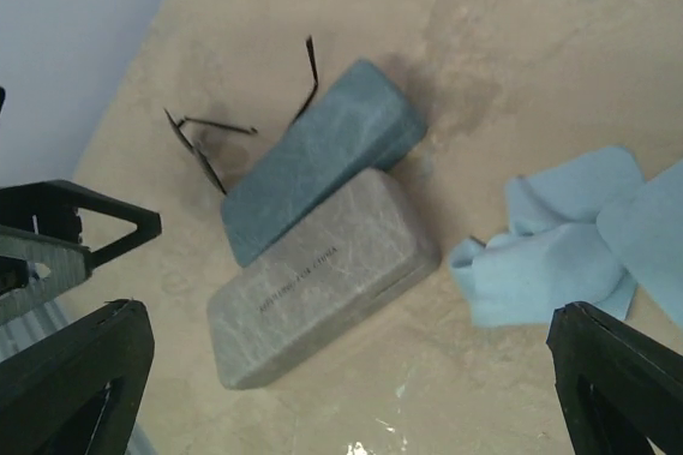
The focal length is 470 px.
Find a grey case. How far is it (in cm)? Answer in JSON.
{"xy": [361, 250], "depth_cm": 26.5}
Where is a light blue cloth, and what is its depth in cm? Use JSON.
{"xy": [553, 262], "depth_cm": 21.8}
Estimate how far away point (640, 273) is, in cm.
21.0
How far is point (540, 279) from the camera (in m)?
0.219
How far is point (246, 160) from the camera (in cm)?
42.0
